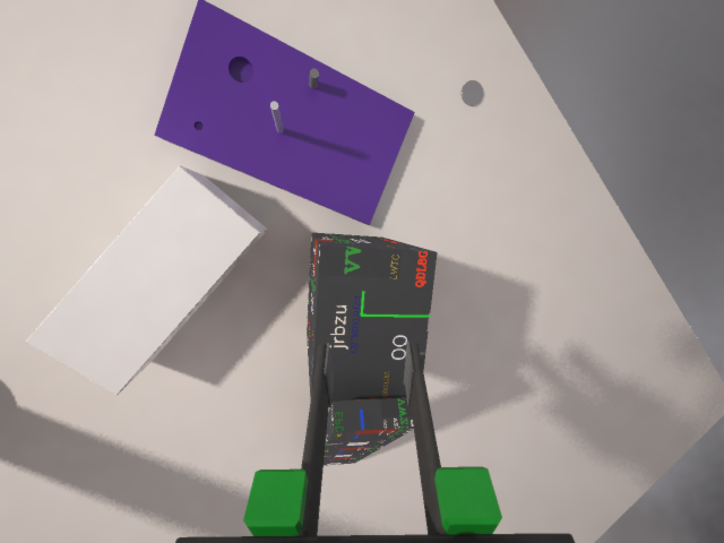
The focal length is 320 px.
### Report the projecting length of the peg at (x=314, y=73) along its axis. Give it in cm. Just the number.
2.3

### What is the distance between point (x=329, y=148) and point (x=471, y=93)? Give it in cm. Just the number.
15.2

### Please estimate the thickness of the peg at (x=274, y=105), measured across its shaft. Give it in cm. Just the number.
0.5

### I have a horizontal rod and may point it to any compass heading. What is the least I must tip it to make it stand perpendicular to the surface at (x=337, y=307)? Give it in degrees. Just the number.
90

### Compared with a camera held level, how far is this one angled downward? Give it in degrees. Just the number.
75

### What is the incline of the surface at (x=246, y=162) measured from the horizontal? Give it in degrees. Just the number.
0

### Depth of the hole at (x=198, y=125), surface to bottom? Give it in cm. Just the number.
0.5

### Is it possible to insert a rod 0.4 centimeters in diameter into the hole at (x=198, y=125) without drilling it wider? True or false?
True

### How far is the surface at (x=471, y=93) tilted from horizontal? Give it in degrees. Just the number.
0

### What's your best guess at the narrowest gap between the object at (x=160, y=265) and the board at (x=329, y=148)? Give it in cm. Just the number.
1.5

